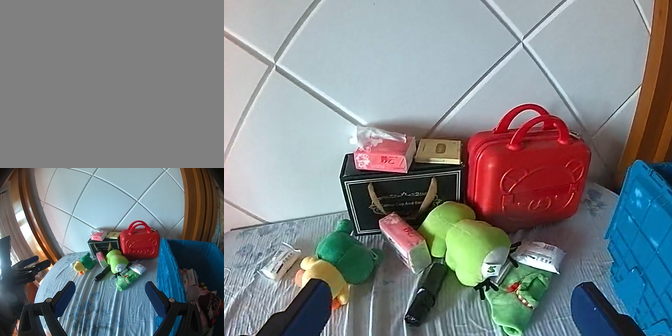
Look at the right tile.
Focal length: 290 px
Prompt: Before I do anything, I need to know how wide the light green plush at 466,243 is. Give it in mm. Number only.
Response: 113

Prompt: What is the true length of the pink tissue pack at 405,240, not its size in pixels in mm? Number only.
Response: 145

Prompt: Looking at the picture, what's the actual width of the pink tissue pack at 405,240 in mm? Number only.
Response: 60

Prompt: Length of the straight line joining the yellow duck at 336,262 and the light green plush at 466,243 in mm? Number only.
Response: 262

